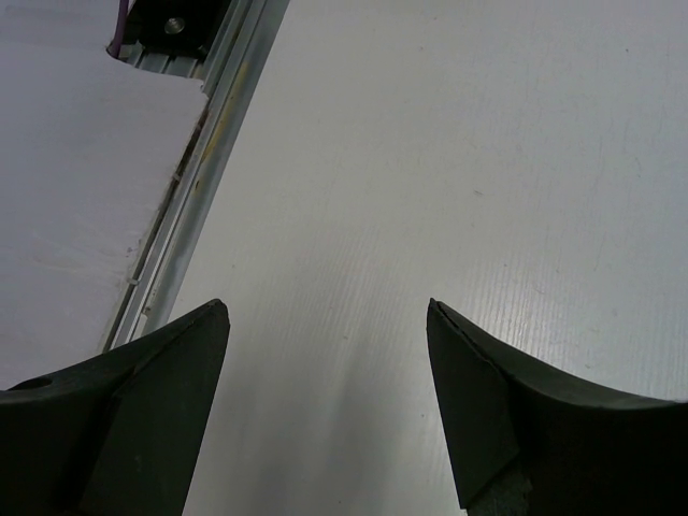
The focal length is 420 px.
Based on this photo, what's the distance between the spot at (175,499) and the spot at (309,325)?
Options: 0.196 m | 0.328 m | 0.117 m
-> 0.196 m
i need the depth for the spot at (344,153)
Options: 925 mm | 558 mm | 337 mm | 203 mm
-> 337 mm
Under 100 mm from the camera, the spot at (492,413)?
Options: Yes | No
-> Yes
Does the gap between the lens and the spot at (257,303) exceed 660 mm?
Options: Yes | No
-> No
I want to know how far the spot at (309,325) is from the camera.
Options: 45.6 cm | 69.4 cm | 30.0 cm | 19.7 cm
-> 30.0 cm
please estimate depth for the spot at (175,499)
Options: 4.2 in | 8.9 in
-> 4.2 in
